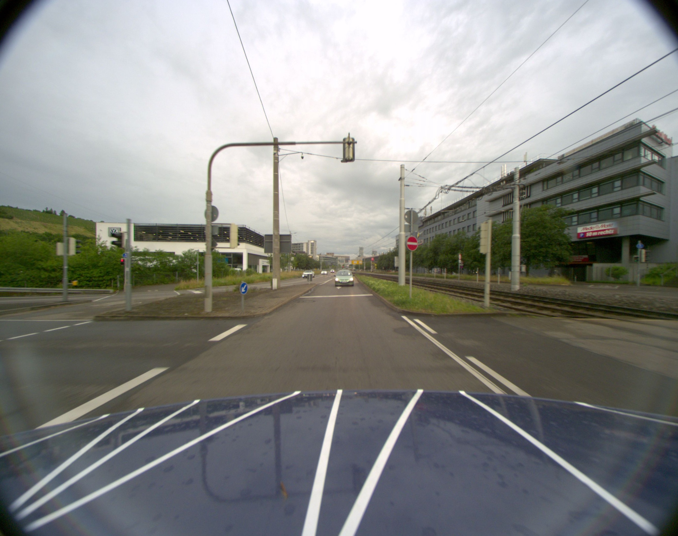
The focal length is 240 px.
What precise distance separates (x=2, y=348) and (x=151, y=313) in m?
3.52

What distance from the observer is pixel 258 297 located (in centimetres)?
1380

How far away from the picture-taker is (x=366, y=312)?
29.5ft

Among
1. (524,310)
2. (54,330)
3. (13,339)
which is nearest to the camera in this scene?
(13,339)

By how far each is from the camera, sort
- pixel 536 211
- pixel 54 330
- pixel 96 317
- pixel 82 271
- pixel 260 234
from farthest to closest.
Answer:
pixel 260 234 > pixel 536 211 > pixel 82 271 > pixel 96 317 > pixel 54 330

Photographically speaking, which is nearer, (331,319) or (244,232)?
(331,319)

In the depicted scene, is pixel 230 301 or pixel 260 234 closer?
pixel 230 301

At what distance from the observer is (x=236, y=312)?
9048 mm

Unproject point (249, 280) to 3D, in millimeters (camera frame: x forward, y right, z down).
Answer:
(30509, -11681, 1269)

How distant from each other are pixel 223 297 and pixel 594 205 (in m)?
48.4

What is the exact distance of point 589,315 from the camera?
9.29 m

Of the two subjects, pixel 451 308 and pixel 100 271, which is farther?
pixel 100 271

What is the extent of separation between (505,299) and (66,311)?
71.7 feet

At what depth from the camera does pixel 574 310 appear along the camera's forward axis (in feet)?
33.1

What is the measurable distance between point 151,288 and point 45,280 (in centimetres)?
697

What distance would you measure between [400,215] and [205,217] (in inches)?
495

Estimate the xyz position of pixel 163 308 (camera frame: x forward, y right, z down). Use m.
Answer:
(9.88, -7.33, 1.59)

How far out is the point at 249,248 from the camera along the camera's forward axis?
6241 centimetres

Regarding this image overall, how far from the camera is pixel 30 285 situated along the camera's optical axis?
19.0 metres

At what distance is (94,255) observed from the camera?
21.1m

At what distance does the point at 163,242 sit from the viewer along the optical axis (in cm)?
5936

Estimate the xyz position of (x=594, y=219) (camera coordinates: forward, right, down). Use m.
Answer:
(34.03, 36.28, -7.36)

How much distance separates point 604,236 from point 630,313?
112 ft
